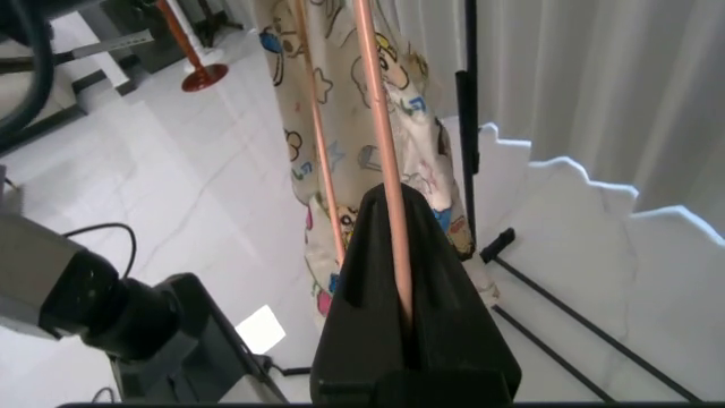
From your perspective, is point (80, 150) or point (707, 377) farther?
point (80, 150)

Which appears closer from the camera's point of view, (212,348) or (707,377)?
(212,348)

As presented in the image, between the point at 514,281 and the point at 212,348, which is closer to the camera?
the point at 212,348

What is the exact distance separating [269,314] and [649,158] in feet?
4.596

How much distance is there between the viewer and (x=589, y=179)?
4.604 feet

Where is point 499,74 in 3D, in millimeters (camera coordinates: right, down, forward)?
(576, -534, 1502)

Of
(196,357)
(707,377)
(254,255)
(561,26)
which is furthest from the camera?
(254,255)

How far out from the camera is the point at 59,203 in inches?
89.30

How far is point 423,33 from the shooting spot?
1.618m

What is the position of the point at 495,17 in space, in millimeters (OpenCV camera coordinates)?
(506, -689, 1346)

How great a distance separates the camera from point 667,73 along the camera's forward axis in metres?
0.997

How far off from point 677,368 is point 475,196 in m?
0.809

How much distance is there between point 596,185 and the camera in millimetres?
1384

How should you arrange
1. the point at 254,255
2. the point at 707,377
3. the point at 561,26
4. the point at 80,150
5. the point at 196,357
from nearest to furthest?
the point at 196,357 < the point at 707,377 < the point at 561,26 < the point at 254,255 < the point at 80,150

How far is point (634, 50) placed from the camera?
40.29 inches

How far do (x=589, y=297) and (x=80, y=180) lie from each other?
2865 millimetres

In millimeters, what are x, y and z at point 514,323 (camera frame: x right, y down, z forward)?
(477, 367, 1114)

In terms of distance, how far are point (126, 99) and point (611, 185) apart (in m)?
3.435

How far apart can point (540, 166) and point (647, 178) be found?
392 mm

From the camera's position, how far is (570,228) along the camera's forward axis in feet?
4.260

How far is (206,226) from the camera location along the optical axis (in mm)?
1759

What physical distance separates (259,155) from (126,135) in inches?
50.98

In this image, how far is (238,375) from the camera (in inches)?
16.23
